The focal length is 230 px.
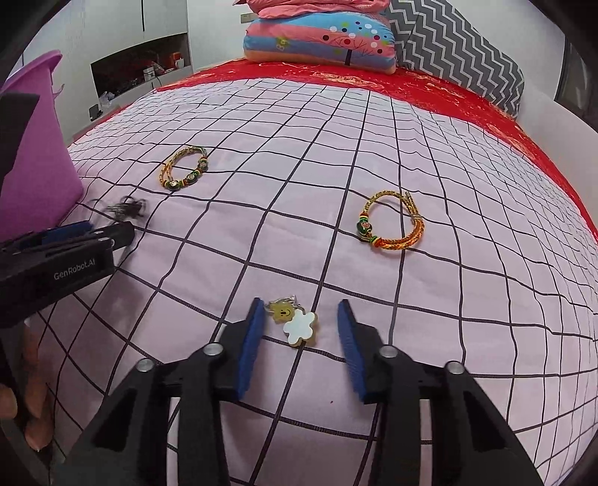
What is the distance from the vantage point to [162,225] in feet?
0.47

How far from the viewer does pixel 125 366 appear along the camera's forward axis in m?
0.09

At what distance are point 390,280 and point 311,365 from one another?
6.6 cm

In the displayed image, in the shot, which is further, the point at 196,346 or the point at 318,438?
the point at 196,346

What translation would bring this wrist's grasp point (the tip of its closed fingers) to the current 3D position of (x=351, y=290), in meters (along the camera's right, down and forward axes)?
(0.027, -0.017, -0.007)

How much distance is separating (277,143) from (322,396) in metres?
0.22

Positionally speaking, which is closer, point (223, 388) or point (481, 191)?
point (223, 388)

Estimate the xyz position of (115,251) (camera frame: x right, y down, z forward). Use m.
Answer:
(-0.139, -0.003, 0.131)

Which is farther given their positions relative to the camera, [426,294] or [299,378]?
[426,294]

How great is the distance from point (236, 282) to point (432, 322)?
0.11 m

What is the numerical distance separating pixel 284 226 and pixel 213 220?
0.05 meters

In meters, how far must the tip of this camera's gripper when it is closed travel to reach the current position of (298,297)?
0.02

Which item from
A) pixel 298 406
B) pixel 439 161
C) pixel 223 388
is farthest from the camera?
pixel 439 161

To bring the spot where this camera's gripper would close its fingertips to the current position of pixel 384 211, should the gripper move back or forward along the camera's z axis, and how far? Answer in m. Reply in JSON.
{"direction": "forward", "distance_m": 0.030}

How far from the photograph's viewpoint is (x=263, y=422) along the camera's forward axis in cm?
8.2

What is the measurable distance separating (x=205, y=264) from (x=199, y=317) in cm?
3.2

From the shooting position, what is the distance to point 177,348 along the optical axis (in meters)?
0.10

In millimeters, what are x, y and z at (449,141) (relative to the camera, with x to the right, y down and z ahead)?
(239, -182, 277)

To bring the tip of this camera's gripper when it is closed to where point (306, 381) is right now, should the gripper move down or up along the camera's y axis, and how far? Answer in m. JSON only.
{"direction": "down", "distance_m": 0.022}

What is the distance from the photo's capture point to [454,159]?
23.4cm

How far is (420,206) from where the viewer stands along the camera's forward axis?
16.8 centimetres

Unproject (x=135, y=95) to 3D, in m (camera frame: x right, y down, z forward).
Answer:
(-1.271, -1.227, 1.094)

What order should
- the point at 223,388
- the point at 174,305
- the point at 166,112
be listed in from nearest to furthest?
the point at 223,388
the point at 174,305
the point at 166,112

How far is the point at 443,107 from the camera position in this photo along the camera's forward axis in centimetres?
44.9

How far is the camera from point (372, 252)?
13.7cm

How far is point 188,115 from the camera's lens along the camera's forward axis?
0.28 meters

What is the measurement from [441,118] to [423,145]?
229 mm
